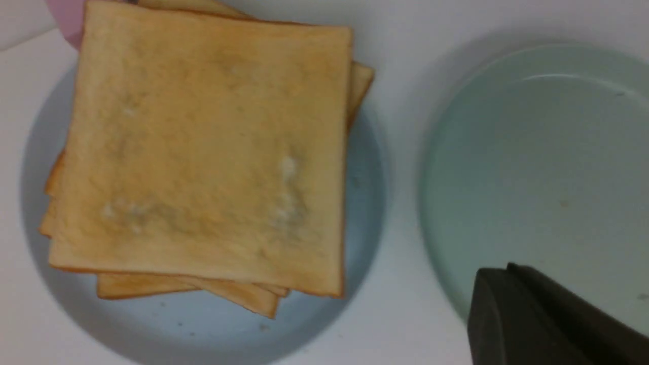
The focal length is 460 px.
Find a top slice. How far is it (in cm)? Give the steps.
Location: (202, 152)
Edges: (68, 133), (344, 161)
Span in pixels = √((344 − 68)² + (161 − 133)²) = 277 px
Actual span ≈ 12.7 cm
Distance = focal length × actual span / span in pixels = 460 × 12.7 / 277 = 21.1 cm
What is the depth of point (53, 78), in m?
0.271
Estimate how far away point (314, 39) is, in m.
0.226
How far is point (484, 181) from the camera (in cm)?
27.2
